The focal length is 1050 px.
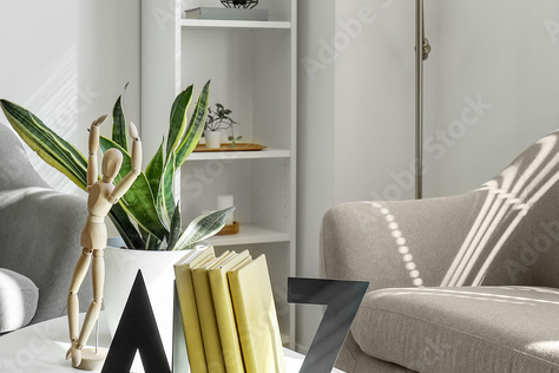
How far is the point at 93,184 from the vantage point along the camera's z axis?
1.73 m

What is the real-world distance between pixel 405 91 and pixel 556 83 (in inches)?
24.2

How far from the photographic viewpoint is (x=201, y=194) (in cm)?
380

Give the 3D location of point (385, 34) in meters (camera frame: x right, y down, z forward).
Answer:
(0.36, -0.51, 3.52)

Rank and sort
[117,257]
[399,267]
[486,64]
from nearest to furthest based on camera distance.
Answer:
[117,257], [399,267], [486,64]

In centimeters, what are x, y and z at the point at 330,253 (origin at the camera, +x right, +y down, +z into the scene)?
(13, 16, 256)

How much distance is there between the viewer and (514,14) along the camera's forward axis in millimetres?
3268

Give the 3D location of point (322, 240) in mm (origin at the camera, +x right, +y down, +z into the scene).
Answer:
(106, 133, 2586)

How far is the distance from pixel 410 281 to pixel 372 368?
26cm

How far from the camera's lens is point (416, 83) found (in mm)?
3348

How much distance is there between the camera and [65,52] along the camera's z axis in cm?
356

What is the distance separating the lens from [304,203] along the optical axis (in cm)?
370

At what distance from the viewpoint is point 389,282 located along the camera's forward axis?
255cm

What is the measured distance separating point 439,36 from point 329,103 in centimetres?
48

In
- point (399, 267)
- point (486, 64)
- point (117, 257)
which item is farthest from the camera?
point (486, 64)

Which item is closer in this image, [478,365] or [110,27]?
[478,365]

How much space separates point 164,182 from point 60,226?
79 cm

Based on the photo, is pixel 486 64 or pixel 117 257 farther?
pixel 486 64

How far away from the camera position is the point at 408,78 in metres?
3.58

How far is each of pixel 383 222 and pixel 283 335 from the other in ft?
4.12

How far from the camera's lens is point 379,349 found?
2367mm

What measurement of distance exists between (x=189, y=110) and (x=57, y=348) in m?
1.84
